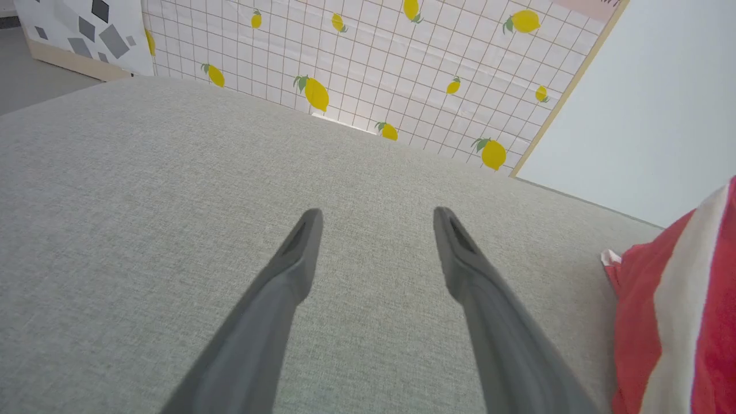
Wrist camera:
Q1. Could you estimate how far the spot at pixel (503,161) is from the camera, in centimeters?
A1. 83.1 cm

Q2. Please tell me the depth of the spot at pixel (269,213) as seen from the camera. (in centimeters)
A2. 22.0 cm

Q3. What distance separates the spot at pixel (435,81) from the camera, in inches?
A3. 29.5 in

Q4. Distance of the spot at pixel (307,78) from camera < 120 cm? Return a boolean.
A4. true

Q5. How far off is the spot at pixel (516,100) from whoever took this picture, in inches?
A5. 29.0 in

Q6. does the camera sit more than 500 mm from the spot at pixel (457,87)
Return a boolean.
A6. true

